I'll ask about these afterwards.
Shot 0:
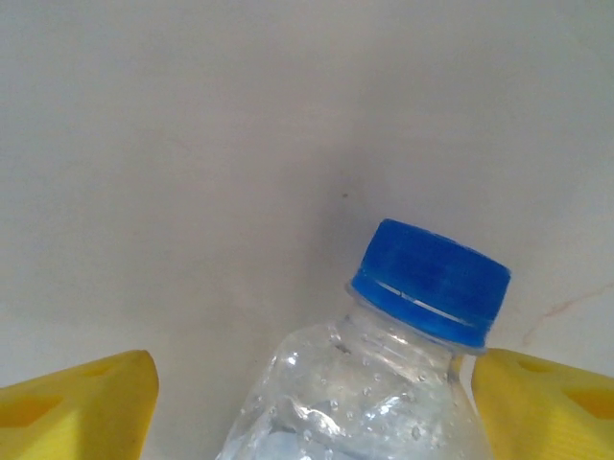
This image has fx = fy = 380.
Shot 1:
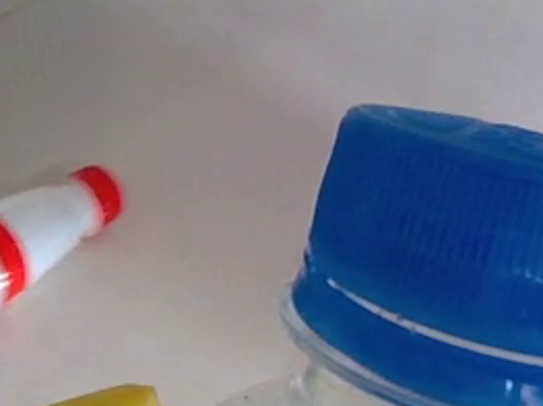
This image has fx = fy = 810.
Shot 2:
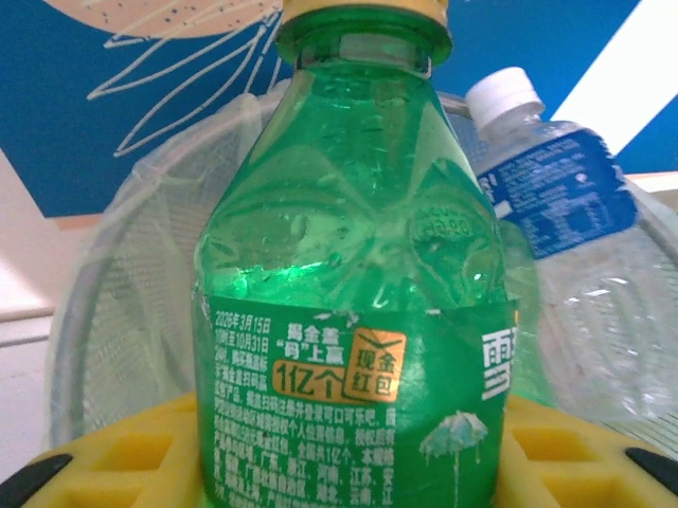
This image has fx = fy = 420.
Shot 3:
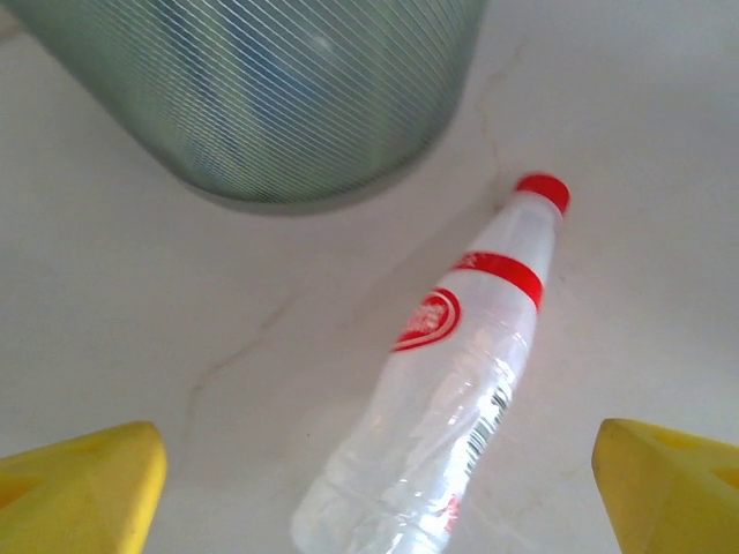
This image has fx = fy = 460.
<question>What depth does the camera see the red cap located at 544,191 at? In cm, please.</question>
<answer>23.0 centimetres.</answer>
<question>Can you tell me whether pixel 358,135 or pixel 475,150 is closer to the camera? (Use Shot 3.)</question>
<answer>Pixel 358,135, it seems.</answer>
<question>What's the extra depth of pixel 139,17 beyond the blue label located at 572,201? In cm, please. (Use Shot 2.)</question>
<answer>Depth difference is 4.5 centimetres.</answer>
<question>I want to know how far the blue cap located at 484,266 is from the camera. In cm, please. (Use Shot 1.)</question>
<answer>It's 5.5 centimetres away.</answer>
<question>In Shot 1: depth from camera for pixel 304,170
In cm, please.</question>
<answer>Depth: 47.6 centimetres.</answer>
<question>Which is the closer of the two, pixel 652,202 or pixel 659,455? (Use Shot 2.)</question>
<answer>The closer one is pixel 659,455.</answer>
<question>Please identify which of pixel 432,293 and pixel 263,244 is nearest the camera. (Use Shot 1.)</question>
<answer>Pixel 432,293, it seems.</answer>
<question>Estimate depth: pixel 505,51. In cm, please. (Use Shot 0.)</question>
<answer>Pixel 505,51 sits about 9.6 centimetres away.</answer>
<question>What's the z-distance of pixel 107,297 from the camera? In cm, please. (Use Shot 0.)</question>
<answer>That's 11.2 centimetres.</answer>
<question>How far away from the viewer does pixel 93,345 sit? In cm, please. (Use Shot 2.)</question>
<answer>Somewhere near 12.3 centimetres.</answer>
